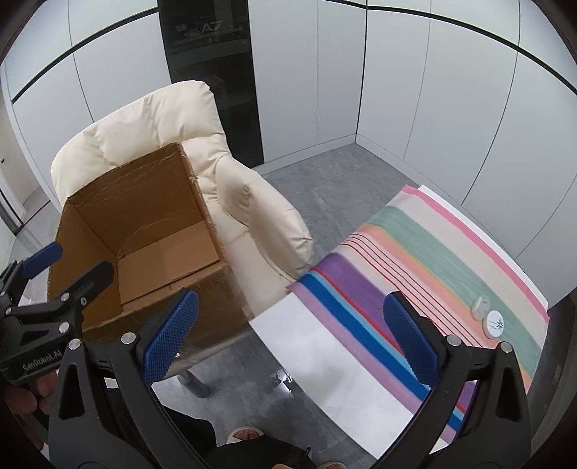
Input: How far is the surface at x=480, y=214 from me, looking through this camera, in cm? Roughly is fine. Just the number.
Output: 91
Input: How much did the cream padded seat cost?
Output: I can't tell its price from the photo.
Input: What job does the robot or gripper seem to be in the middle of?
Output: Handling a cardboard box
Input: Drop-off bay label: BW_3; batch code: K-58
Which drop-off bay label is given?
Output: The drop-off bay label is BW_3.
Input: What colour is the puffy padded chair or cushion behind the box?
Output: Cream
Input: What distance separates the striped cloth located at x=426, y=253 from the camera, in cm? Roughly is fine. Just the number.
Output: 41
